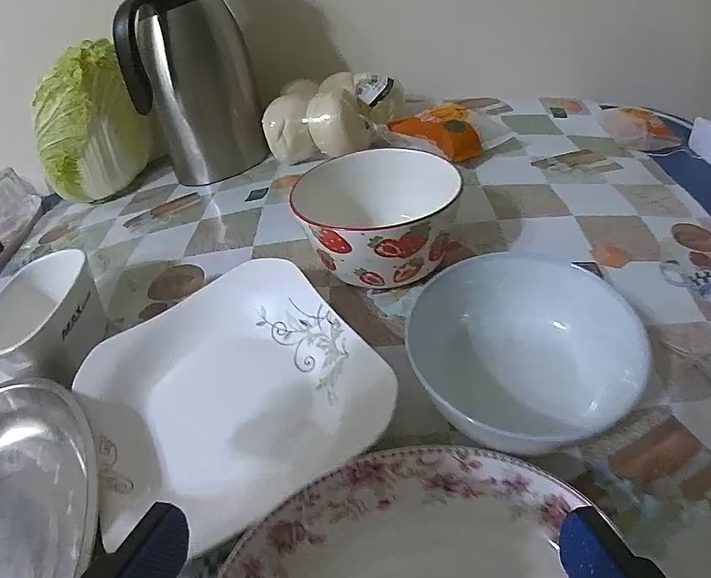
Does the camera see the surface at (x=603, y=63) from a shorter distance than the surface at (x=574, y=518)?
no
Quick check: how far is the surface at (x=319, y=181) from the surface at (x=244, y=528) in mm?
242
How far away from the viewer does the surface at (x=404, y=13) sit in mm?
505
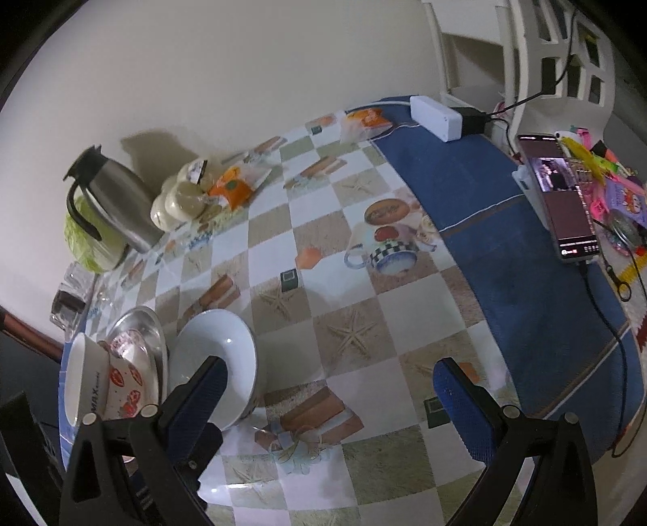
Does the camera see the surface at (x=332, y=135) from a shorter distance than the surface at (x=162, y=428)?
no
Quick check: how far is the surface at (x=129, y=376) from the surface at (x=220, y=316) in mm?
146
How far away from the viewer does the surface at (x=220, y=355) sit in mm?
237
